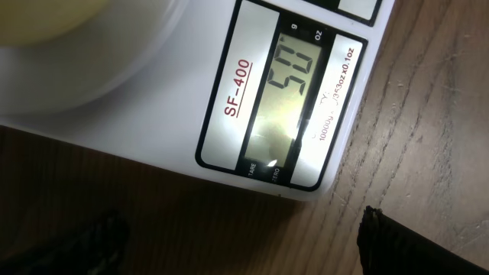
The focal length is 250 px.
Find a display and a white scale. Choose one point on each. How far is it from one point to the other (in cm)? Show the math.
Display: at (296, 56), depth ≈ 10.0 cm
White scale: at (233, 113), depth ≈ 9.9 cm
Gap across the image ≈ 3.4 cm
Depth gap = 10.0 - 9.9 = 0.1 cm
Straight-line distance = √(gap across the image² + depth gap²) = √(3.4² + 0.1²) = 3.4 cm
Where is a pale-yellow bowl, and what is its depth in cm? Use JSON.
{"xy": [36, 20], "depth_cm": 7.4}
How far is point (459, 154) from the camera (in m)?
0.126
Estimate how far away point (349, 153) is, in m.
0.124
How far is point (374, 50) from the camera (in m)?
0.103
